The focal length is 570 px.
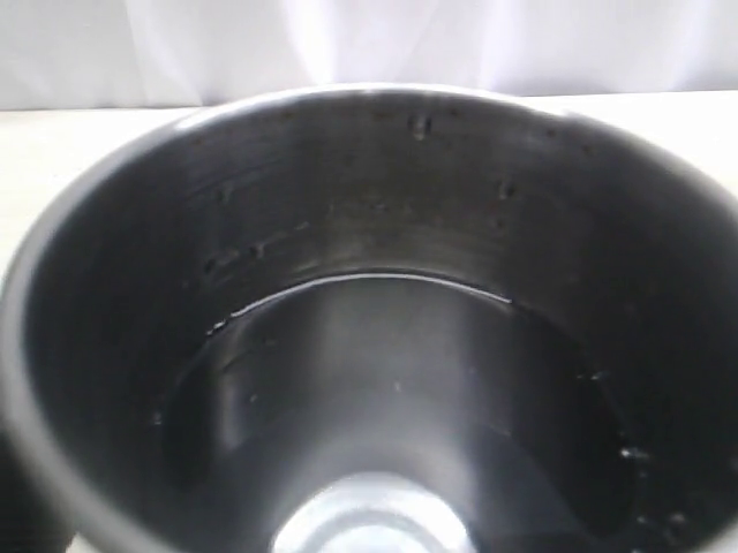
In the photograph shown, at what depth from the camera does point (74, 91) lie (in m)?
0.421

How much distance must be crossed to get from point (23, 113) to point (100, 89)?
0.200 feet

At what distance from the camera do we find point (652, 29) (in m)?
0.444

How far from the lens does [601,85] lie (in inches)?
18.59

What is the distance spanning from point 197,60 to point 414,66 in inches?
6.43

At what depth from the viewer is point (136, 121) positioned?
1.373 ft

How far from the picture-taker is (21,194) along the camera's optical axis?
0.336 metres

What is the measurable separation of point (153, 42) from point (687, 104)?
414 mm

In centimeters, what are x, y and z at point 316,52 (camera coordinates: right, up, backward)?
(-3.8, 14.9, -42.6)

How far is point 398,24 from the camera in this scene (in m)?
0.425

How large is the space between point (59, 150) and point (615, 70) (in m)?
0.421

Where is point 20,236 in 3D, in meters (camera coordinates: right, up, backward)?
(-0.183, 0.007, -0.303)

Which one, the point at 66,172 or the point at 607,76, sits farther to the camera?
the point at 607,76

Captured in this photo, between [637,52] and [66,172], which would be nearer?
[66,172]

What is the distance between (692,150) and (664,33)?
11.1cm

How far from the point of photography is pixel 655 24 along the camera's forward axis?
1.453 ft

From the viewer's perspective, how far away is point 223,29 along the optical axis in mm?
404

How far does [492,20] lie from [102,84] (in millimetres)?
293

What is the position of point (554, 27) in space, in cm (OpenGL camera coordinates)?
(14.3, 17.1, -43.7)

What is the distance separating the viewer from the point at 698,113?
0.449m
